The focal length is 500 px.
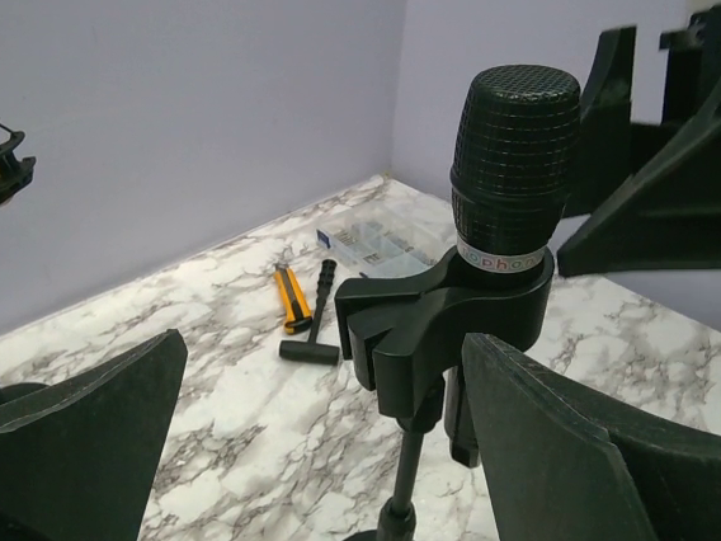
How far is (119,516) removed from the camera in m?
0.103

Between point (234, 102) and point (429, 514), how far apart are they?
1.943ft

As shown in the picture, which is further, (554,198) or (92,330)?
(92,330)

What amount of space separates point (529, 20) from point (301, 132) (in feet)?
1.267

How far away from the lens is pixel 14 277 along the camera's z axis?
59.9 centimetres

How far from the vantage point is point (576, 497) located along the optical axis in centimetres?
8.0

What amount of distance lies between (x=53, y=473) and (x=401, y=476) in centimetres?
22.4

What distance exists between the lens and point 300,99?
0.803m

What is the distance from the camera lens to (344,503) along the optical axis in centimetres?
46.2

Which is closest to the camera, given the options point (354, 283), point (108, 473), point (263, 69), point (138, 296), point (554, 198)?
point (108, 473)

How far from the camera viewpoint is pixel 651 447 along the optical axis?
0.218ft

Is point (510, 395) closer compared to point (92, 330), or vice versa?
point (510, 395)

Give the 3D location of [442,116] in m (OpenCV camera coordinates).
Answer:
(0.149, -0.281, 0.918)

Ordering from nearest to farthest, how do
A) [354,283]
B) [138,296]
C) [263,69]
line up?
[354,283] < [138,296] < [263,69]

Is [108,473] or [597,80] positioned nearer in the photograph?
[108,473]

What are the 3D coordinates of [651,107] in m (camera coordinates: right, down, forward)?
(0.393, -0.220, 0.683)

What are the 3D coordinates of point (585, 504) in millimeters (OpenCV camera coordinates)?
(35, 37, 77)

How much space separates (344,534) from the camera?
439mm

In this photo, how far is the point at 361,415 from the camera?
21.41 inches

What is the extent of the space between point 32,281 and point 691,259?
2.264 ft

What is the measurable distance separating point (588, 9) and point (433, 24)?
25.8cm

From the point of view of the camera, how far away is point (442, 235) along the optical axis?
853 millimetres

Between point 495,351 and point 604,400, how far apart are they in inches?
1.33
